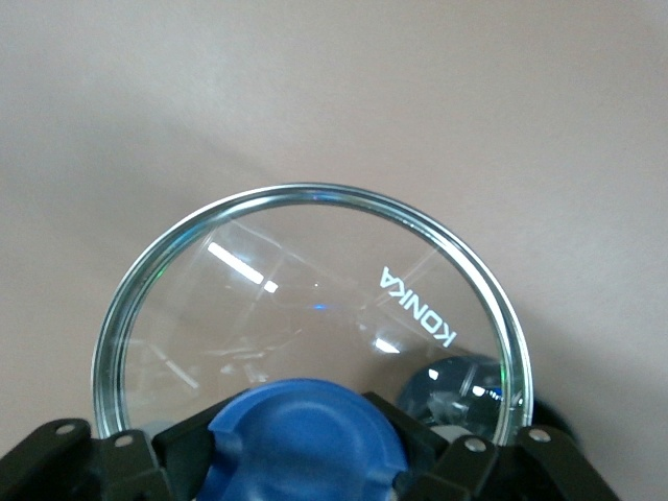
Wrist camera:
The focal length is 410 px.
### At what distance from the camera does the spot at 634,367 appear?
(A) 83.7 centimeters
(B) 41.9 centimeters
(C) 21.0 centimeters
(B)

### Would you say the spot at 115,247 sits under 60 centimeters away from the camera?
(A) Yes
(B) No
(A)

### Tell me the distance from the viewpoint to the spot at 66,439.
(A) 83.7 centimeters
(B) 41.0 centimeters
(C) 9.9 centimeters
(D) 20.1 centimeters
(C)

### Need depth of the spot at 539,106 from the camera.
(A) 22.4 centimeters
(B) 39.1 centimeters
(B)

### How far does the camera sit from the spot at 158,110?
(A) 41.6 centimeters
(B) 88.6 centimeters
(A)

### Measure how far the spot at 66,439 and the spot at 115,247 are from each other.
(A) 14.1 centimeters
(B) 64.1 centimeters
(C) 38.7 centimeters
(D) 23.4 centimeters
(C)

